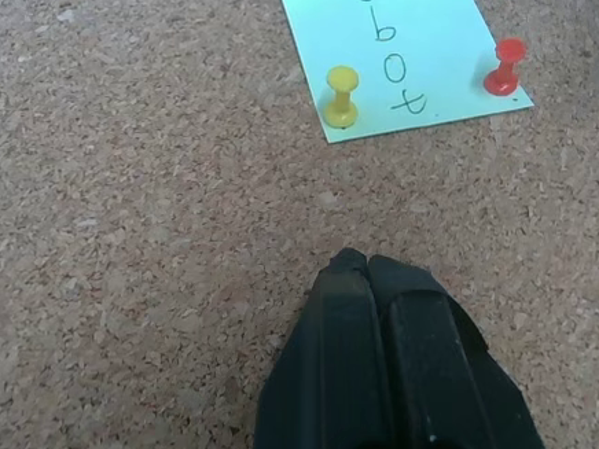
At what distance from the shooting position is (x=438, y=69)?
0.146m

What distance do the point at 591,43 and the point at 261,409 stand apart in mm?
142

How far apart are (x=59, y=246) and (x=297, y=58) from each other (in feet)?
0.252

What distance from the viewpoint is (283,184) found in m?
0.119

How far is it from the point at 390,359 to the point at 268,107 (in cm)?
8.4

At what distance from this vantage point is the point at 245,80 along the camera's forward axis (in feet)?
0.457

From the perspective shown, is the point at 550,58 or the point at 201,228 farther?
the point at 550,58

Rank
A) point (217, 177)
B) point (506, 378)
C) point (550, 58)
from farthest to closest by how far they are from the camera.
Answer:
1. point (550, 58)
2. point (217, 177)
3. point (506, 378)

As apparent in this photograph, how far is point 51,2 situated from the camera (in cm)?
15.8

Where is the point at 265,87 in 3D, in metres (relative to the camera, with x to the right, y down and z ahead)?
(-0.009, -0.035, 0.138)

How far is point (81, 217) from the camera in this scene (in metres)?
0.115

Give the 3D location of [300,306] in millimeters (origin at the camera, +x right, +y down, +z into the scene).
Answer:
(0, 16, 105)

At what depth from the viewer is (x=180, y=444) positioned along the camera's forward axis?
93 mm

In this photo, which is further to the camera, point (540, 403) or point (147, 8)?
point (147, 8)

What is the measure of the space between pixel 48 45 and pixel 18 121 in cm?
2.8

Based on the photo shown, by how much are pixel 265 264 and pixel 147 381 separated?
0.031 m

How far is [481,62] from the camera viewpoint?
14.8 centimetres

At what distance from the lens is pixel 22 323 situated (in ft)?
0.337

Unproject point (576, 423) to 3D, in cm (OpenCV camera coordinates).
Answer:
(5.0, 3.6, 9.5)

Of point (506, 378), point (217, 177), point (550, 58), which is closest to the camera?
point (506, 378)

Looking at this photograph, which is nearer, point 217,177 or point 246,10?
point 217,177

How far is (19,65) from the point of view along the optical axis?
0.144 meters

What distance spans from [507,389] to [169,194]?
0.079m
